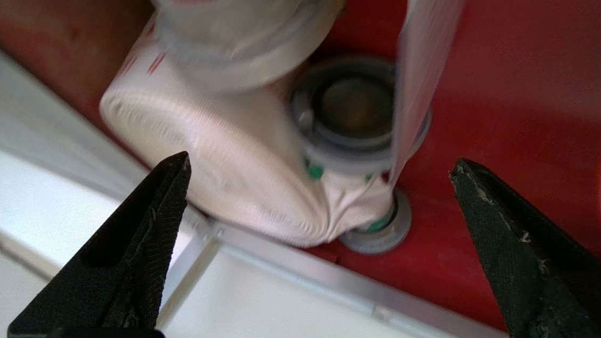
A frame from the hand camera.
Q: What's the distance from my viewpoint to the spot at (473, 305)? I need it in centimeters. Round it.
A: Maybe 42 cm.
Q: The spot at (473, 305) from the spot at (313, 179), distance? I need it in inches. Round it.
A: About 11 in.
